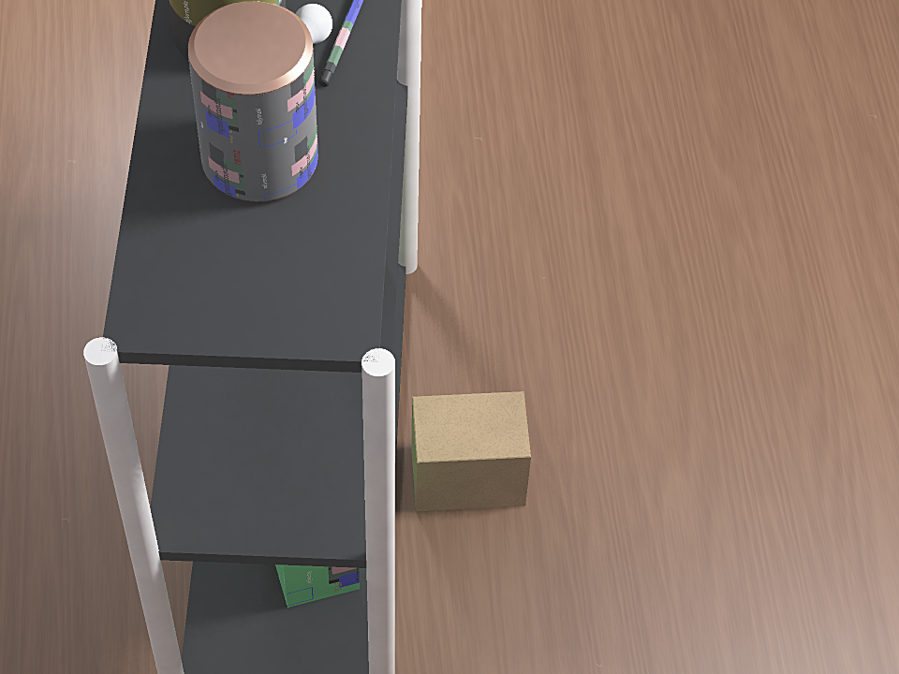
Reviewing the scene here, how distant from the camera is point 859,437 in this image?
5.817 feet

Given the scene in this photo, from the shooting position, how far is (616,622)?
1.67 metres

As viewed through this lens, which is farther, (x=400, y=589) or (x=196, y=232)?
(x=400, y=589)

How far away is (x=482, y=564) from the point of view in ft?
5.55

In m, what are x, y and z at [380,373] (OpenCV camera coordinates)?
(-0.041, 0.021, 1.182)

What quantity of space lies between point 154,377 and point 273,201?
0.57 meters

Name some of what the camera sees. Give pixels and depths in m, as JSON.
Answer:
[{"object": "can", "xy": [255, 100], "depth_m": 1.167}]

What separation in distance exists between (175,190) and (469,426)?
48.7 centimetres

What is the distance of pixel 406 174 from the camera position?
173.9 cm

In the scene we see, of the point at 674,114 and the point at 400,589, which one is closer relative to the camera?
the point at 400,589

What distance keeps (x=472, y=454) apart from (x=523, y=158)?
399mm

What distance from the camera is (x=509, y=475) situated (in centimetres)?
167.9

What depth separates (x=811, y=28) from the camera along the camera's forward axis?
6.720 ft

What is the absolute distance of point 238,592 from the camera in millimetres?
1660

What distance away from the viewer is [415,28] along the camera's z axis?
158.8 cm

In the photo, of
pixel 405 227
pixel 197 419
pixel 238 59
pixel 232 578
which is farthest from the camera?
pixel 405 227

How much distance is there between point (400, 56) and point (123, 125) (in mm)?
439

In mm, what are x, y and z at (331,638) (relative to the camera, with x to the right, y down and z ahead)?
(-97, 248, 1638)
